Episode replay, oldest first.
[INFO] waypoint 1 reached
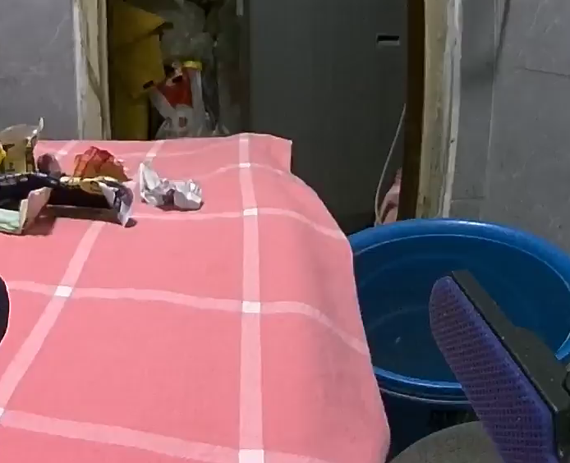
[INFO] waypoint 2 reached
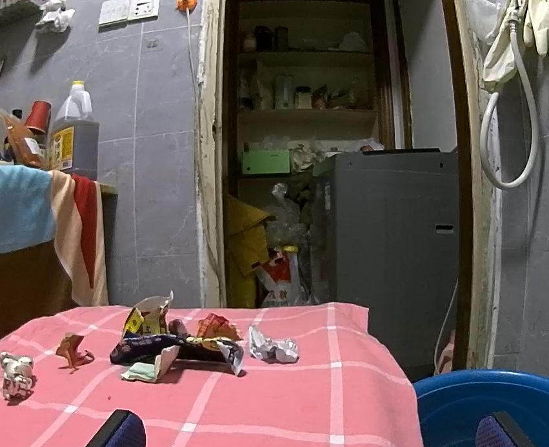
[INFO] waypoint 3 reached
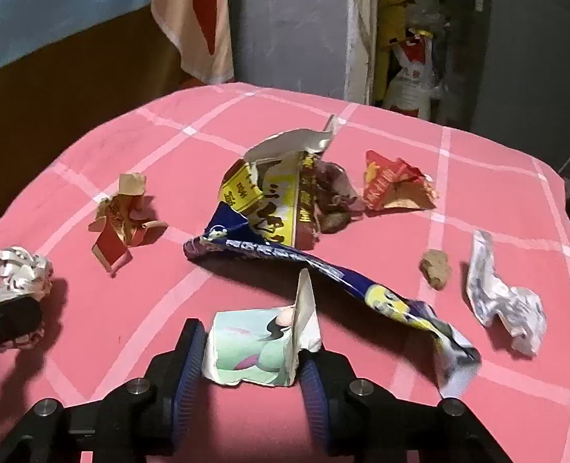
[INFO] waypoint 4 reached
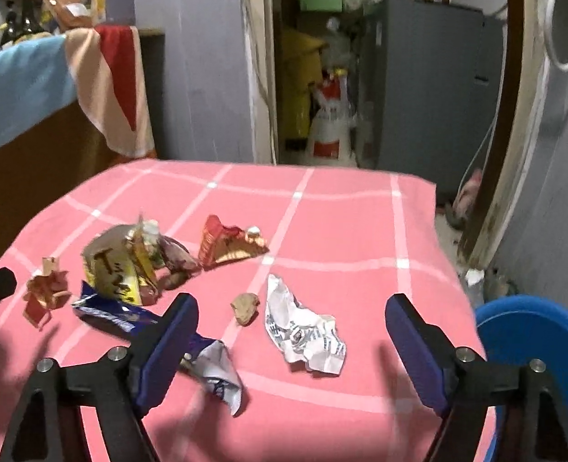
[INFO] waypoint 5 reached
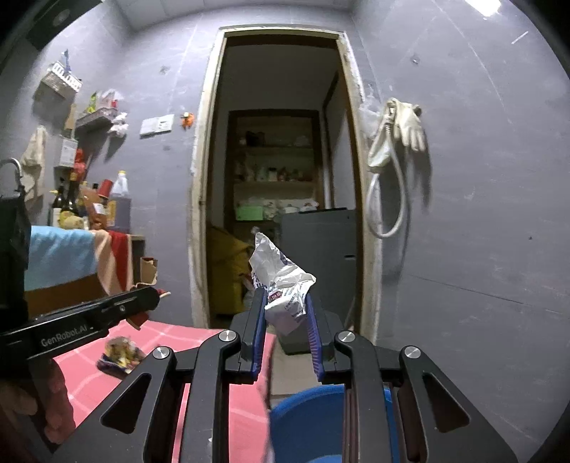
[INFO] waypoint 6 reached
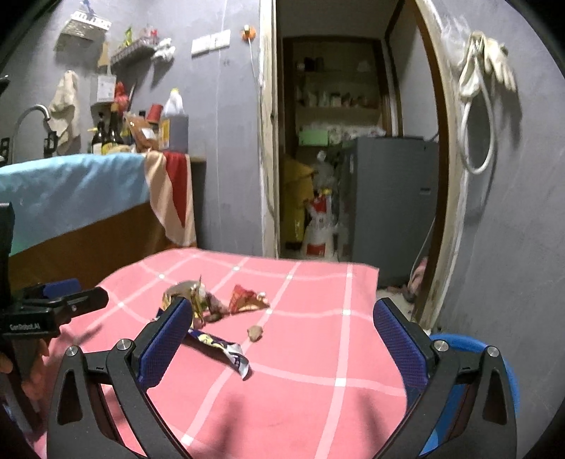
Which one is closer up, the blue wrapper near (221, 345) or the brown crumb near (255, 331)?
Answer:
blue wrapper
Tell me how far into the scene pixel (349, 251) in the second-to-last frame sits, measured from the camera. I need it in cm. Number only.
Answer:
122.3
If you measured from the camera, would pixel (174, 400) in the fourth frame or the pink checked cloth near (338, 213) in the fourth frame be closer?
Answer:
pixel (174, 400) in the fourth frame
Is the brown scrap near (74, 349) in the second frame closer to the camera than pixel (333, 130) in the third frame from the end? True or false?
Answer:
True.
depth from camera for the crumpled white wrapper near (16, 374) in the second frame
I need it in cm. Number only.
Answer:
28.3
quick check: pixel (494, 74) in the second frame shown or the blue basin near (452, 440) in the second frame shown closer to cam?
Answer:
blue basin near (452, 440) in the second frame shown
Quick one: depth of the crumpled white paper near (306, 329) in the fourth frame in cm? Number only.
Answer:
14.9
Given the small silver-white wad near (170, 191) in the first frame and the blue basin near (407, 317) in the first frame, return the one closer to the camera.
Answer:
small silver-white wad
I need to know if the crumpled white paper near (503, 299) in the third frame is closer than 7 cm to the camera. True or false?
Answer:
False.
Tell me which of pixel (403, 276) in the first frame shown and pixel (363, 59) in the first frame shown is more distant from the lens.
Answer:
pixel (363, 59) in the first frame shown
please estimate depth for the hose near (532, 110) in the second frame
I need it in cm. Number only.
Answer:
78.9
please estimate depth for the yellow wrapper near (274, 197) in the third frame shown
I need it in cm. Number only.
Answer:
15.7
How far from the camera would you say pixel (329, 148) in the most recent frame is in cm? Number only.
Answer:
157.3
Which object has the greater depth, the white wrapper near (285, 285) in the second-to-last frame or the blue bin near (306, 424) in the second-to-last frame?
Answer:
blue bin
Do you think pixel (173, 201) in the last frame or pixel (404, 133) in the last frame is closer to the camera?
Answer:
pixel (173, 201) in the last frame
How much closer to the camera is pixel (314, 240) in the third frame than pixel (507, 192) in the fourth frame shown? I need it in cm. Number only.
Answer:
45.5
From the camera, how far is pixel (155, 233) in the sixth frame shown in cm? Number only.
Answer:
49.5
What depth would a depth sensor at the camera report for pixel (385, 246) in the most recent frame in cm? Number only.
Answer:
106.0
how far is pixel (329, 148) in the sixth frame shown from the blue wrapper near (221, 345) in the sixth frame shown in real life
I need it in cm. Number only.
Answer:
165.9
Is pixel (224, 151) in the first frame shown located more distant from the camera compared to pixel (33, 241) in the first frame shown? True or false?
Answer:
True.
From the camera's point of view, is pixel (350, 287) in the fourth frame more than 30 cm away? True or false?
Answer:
False.
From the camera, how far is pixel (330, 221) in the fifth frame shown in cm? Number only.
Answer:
121.1
